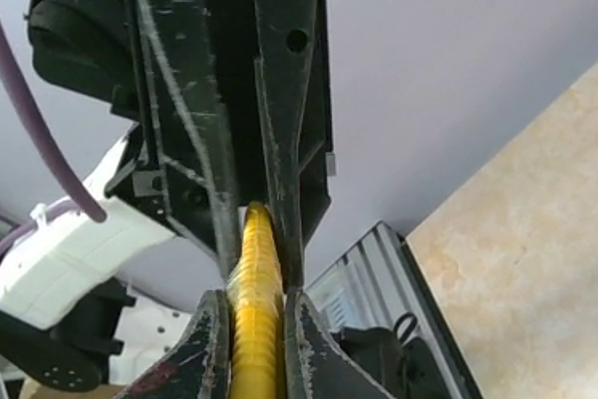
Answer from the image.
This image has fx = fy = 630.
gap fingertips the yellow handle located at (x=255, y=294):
0.015 metres.
